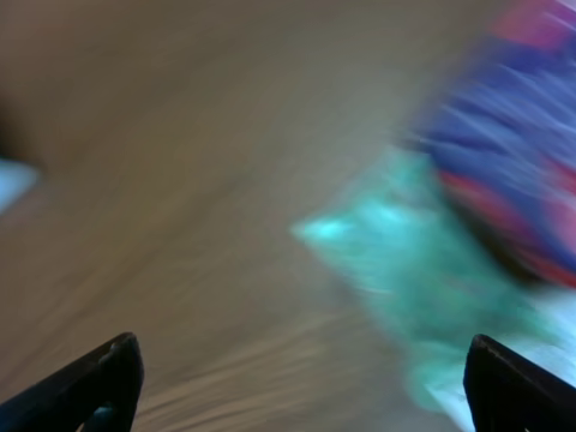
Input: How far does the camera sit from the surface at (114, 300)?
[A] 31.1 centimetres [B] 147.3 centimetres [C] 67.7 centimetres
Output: A
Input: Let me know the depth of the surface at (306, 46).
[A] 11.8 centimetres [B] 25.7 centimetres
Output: B
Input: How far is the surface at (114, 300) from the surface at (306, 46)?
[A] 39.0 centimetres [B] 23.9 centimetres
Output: B
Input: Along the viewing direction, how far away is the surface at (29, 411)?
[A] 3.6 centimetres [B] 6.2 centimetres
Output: B
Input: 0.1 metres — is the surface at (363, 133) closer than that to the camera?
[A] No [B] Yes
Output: A
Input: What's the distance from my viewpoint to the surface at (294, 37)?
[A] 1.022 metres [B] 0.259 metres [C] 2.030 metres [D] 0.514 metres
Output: B
